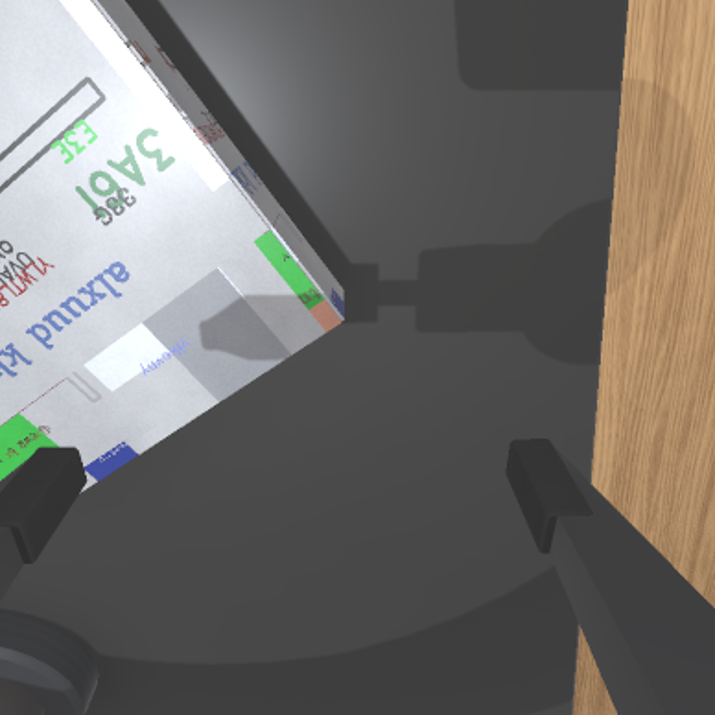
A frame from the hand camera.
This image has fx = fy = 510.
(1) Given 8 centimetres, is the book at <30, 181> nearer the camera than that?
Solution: No
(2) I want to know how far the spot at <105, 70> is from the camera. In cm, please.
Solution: 12.2 centimetres
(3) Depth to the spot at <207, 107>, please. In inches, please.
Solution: 5.9 inches
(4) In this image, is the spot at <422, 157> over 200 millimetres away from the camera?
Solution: No
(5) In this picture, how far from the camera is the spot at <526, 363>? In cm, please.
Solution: 19.7 centimetres
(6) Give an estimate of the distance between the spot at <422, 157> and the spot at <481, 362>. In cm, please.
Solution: 7.9 centimetres
